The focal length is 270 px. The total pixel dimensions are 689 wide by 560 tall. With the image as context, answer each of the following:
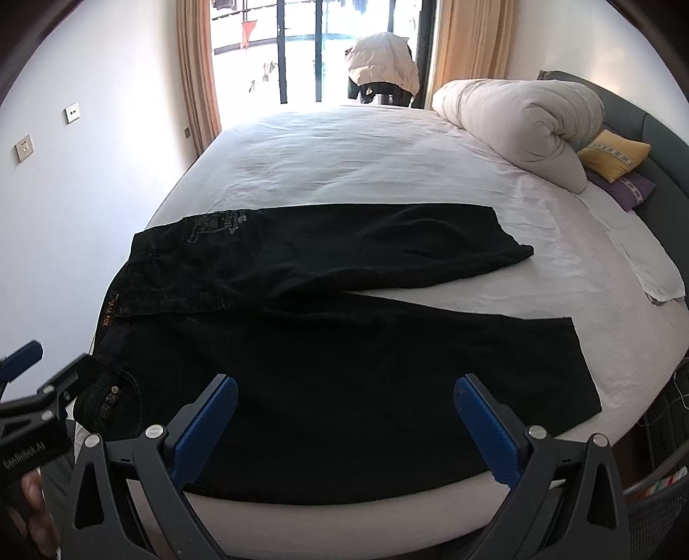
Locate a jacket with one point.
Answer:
(383, 64)

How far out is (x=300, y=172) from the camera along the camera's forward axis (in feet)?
1.875

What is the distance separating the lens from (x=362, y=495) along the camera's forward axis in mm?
200

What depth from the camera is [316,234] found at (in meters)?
0.416

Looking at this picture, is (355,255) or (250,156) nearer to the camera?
(355,255)

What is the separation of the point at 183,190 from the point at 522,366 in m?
0.763

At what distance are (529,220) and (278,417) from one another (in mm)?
675

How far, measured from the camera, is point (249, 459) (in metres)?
0.214

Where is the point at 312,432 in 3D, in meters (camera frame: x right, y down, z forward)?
(-0.031, 0.132, 0.237)

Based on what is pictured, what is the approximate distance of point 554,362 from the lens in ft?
0.941

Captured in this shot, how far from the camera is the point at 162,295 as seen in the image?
1.040ft

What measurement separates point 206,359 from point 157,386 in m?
0.074

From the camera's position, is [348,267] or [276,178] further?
[276,178]

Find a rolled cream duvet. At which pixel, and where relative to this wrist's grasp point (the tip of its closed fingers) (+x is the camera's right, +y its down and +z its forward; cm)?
[525,125], offset (66.5, -67.1, 52.4)

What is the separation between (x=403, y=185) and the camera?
21.93 inches

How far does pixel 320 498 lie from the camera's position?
197 mm

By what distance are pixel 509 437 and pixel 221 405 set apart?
110mm

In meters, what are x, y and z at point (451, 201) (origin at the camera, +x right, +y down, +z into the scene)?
(0.237, -0.214, 0.532)

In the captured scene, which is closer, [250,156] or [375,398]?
[375,398]
